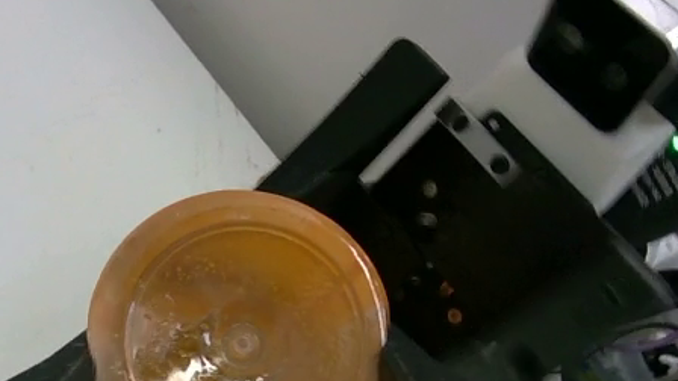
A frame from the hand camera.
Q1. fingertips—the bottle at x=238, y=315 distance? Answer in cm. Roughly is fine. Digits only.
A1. 2

